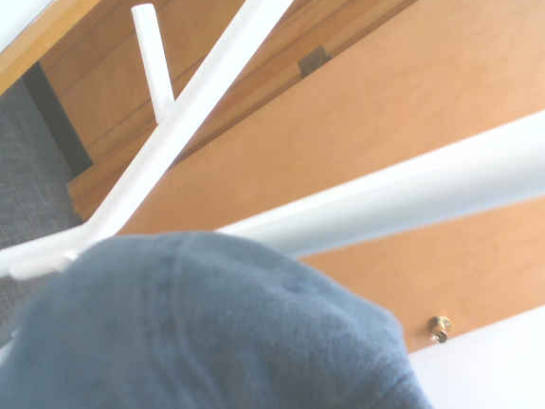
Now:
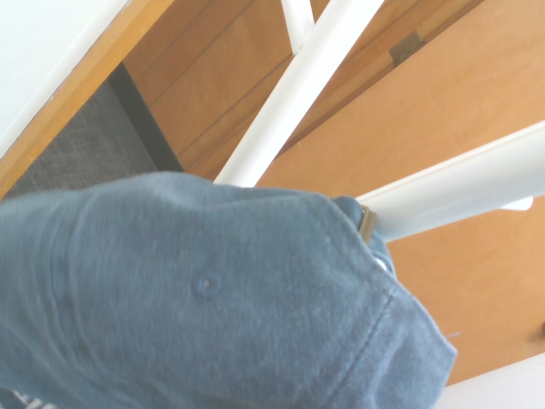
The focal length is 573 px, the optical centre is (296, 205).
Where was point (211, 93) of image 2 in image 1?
[124, 88]
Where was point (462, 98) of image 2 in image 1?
[362, 111]
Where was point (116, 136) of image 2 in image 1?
[22, 125]
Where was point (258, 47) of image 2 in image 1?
[172, 47]
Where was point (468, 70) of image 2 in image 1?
[368, 87]
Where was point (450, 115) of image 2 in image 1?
[351, 126]
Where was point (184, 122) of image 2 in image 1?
[95, 115]
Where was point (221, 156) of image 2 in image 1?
[132, 151]
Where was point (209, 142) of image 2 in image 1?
[121, 137]
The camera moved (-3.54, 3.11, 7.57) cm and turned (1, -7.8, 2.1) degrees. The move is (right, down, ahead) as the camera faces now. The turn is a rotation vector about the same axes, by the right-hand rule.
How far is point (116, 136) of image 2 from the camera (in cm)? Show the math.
Match in image 1: (22, 125)
Lens distortion: small
Without the rotation = (22, 125) rotated by (-1, 7.8, -2.1) degrees = (111, 147)
Disparity in y = 147 − 136 = 11 px
Pixels from centre = 147 − 205 = -58 px
Depth = (focal length × move down − pixels from centre × move ahead) ÷ disparity = (573 × 3.11 − (-58) × 7.57) ÷ 11 = (1782.03 − (-439.06)) ÷ 11 = 2221.09 ÷ 11 = 201.9 cm
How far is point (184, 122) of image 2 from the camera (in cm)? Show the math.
Match in image 1: (95, 115)
Lens distortion: small
Without the rotation = (95, 115) rotated by (-1, 7.8, -2.1) degrees = (177, 134)
Disparity in y = 134 − 122 = 12 px
Pixels from centre = 134 − 205 = -71 px
Depth = (focal length × move down − pixels from centre × move ahead) ÷ disparity = (573 × 3.11 − (-71) × 7.57) ÷ 12 = (1782.03 − (-537.47)) ÷ 12 = 2319.5 ÷ 12 = 193.3 cm
